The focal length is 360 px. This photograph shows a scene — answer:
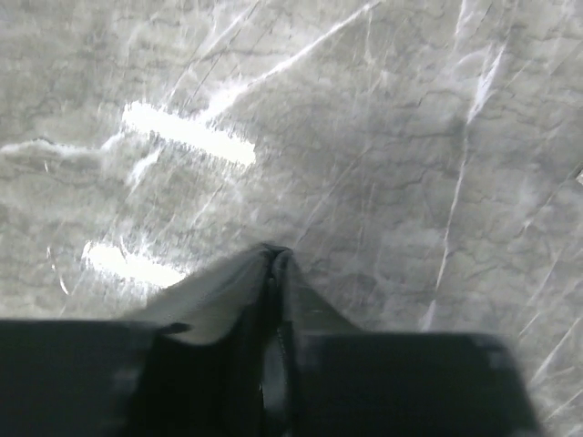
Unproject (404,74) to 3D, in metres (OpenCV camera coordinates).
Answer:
(0.046, -0.059, 0.142)

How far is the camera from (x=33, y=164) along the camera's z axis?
0.147 m

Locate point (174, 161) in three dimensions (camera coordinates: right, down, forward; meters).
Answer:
(-0.048, -0.025, 0.147)

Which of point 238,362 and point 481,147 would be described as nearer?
point 238,362

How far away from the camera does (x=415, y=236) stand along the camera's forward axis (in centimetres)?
15.4

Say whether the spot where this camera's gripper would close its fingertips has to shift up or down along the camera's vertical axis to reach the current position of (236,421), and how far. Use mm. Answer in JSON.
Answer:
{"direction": "down", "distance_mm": 27}

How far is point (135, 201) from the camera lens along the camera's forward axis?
0.492ft

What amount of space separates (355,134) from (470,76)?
51 mm

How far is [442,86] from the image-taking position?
143 millimetres

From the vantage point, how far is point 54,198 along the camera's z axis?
150 mm

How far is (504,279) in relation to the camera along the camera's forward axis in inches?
6.22

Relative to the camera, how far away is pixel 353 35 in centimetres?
14.0

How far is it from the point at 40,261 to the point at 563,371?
0.801 feet

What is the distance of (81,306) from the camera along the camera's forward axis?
15.8 centimetres

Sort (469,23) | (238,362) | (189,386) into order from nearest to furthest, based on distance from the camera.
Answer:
1. (189,386)
2. (238,362)
3. (469,23)

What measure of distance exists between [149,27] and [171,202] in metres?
0.069

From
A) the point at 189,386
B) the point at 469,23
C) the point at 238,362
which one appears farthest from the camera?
the point at 469,23

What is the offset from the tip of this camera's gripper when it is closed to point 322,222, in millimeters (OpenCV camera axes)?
(20, -17, 3)

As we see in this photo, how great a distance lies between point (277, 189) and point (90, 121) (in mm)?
81

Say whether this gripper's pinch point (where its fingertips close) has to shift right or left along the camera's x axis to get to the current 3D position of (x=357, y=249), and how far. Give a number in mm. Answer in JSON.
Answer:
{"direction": "right", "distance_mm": 35}

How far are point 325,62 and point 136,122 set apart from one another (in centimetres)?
8.0

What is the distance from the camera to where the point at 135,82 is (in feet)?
0.465

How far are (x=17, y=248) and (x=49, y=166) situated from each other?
0.040 metres

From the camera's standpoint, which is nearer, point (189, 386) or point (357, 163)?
point (189, 386)

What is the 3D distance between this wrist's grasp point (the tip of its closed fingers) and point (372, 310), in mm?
50

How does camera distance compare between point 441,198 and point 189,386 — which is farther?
point 441,198

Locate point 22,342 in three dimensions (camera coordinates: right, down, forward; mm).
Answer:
(-25, 11, 33)
